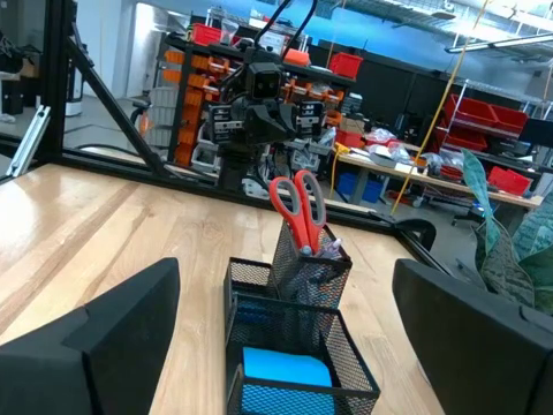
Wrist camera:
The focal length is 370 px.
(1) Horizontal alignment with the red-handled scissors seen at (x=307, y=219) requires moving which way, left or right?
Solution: Right for the red-handled scissors seen at (x=307, y=219).
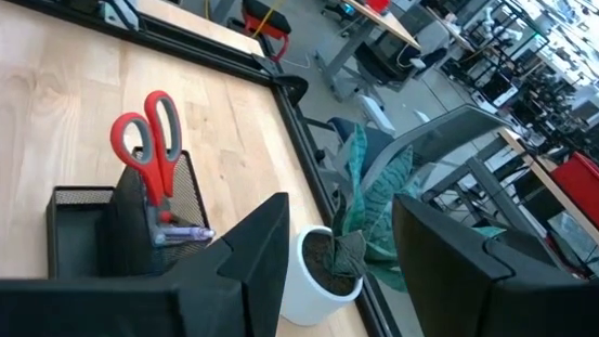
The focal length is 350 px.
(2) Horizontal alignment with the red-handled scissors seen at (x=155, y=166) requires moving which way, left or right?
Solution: Left for the red-handled scissors seen at (x=155, y=166).
